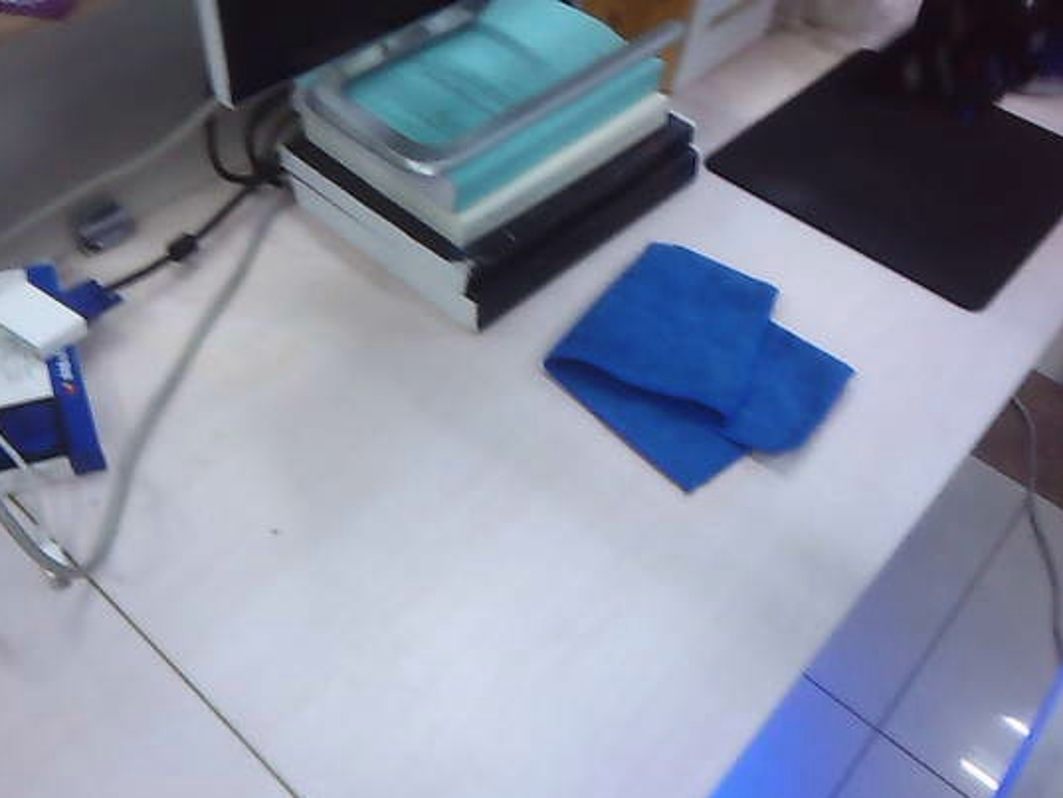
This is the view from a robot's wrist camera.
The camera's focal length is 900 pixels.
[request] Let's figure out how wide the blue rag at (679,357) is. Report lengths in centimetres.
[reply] It's about 18.4 cm across.
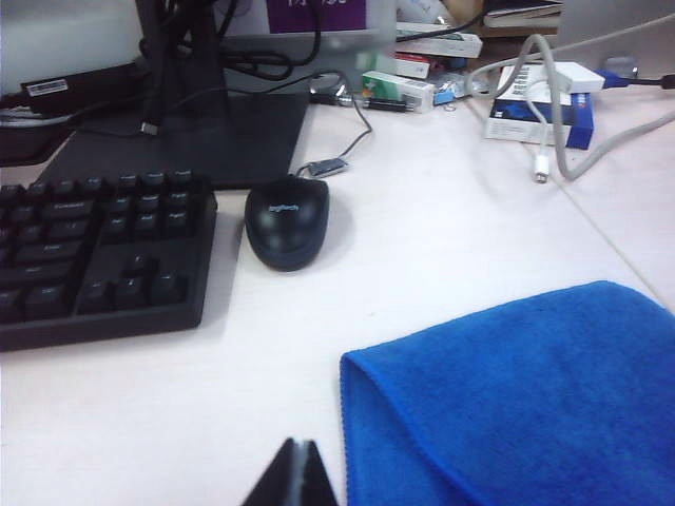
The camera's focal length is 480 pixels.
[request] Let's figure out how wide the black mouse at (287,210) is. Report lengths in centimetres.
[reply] It's about 5.8 cm across.
